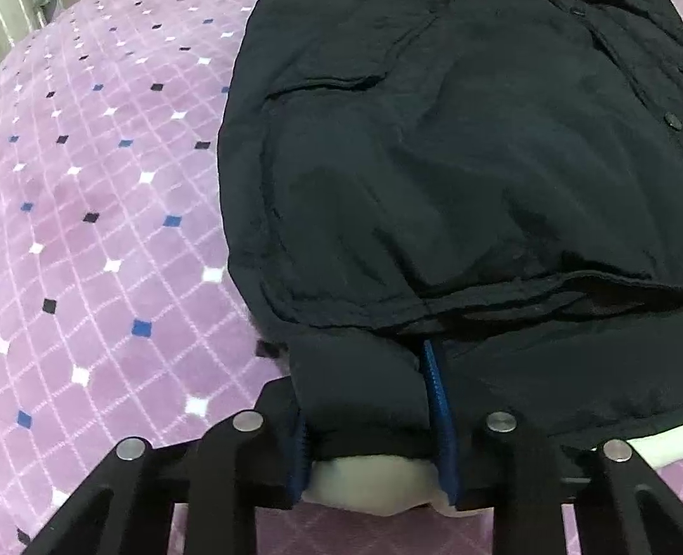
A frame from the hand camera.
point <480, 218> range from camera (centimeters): 10
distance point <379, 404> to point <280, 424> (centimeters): 2
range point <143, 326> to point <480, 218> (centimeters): 12
